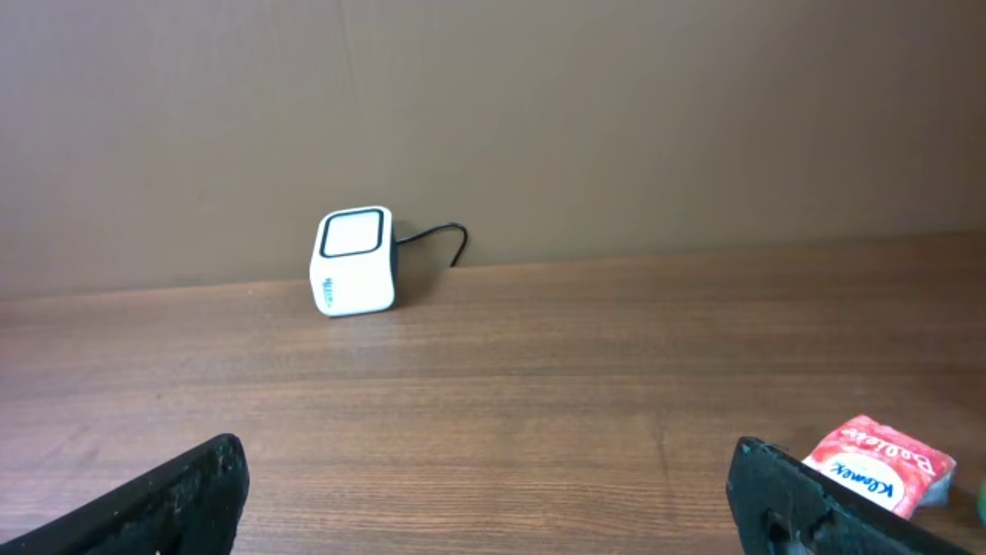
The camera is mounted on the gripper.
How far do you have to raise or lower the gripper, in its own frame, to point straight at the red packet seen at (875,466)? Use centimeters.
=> 12.9 cm down
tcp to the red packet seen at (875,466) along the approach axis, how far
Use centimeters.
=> 12.6 cm
